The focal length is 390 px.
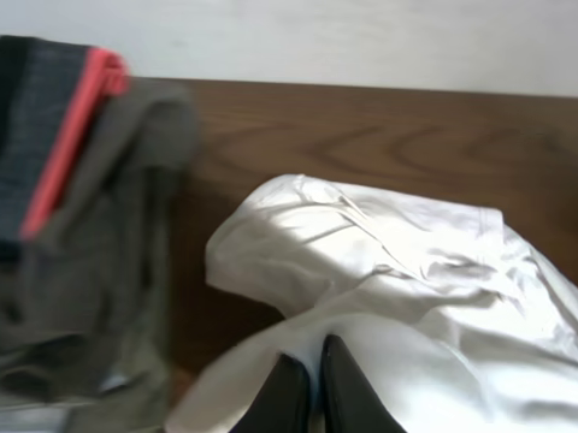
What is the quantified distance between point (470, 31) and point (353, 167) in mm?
215

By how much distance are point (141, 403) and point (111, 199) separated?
0.452ft

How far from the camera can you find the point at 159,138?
0.294m

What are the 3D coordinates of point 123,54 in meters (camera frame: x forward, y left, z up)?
(0.401, 0.165, 0.162)

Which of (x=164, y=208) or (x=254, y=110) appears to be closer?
(x=164, y=208)

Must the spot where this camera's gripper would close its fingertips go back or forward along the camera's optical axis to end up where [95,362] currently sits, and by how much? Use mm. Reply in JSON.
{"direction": "forward", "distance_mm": 125}

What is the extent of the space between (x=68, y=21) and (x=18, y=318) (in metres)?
0.284

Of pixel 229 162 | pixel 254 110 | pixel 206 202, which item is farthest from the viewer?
pixel 254 110

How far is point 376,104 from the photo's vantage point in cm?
47.8

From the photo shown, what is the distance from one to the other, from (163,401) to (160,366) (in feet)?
0.076

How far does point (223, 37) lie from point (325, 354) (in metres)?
0.389

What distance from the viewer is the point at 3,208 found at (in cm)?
24.0

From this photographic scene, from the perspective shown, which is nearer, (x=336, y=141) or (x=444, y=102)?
(x=336, y=141)

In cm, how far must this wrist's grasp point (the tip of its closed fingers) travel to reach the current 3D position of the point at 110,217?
20.8

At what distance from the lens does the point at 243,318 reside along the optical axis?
320 millimetres

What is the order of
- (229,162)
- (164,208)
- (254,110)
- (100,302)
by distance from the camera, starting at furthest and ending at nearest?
(254,110) > (229,162) > (164,208) > (100,302)

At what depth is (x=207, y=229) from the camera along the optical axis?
1.159 feet

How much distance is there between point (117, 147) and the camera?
272mm

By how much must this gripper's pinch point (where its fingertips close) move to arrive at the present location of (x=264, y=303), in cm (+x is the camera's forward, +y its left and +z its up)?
(23.3, 2.6, -3.9)

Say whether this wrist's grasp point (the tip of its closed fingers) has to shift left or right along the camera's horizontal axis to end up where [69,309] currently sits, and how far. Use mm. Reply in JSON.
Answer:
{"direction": "left", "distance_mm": 122}

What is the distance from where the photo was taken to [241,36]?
404 millimetres

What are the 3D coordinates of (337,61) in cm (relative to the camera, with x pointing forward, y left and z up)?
(44.9, -5.7, 17.9)

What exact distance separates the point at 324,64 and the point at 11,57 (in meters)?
0.293

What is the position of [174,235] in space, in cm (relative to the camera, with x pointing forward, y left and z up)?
(34.5, 9.8, -1.6)

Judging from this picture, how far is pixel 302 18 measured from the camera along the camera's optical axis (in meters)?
0.395

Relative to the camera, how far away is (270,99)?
1.469 ft
